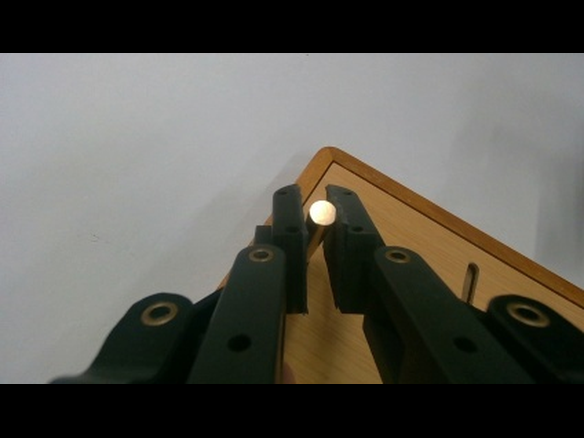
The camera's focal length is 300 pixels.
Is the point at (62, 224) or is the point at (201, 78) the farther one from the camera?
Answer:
The point at (201, 78).
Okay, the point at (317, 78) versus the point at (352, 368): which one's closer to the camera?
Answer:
The point at (352, 368).
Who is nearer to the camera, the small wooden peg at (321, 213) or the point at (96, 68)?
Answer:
The small wooden peg at (321, 213).
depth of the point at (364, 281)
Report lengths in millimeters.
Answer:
About 76 mm.
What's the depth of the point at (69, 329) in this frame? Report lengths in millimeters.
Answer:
About 105 mm.
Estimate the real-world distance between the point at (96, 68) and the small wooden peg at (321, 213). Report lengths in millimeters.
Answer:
About 163 mm.
